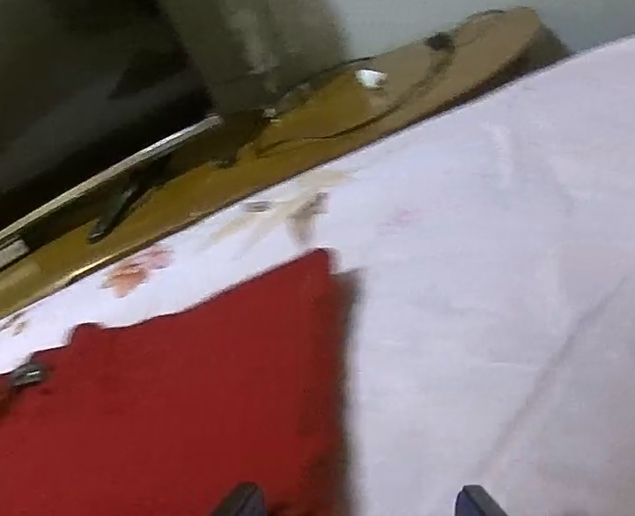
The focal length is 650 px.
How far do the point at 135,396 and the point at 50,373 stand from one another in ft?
0.337

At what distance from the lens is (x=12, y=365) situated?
44.8 cm

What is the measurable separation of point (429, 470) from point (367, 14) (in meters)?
1.032

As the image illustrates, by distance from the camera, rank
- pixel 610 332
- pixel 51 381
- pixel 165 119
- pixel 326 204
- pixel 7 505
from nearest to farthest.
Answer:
pixel 610 332, pixel 7 505, pixel 51 381, pixel 326 204, pixel 165 119

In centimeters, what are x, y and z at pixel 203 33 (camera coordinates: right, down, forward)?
(-17.7, -35.0, 96.4)

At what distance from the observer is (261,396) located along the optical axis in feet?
0.882

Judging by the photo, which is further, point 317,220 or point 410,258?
point 317,220

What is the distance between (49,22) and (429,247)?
753mm

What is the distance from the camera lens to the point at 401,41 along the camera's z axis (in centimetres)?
113.2

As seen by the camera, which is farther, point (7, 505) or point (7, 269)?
point (7, 269)

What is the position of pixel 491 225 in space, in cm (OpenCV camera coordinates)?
(8.9, -1.8, 33.2)

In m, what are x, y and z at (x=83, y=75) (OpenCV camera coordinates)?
(-0.339, -0.271, 0.885)

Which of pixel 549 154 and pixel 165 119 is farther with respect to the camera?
pixel 165 119

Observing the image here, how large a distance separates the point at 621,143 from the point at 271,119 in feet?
2.399

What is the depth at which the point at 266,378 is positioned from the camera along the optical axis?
0.278 m

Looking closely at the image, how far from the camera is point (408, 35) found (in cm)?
112.7

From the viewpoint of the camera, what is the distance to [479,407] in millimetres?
227

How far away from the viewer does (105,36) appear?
2.825 feet

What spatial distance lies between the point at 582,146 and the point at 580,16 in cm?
89.6

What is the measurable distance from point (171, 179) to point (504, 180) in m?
0.705

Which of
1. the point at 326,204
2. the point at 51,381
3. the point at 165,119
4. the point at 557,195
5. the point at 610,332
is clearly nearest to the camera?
the point at 610,332

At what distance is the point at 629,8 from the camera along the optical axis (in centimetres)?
108.4

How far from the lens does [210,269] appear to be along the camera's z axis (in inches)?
16.97
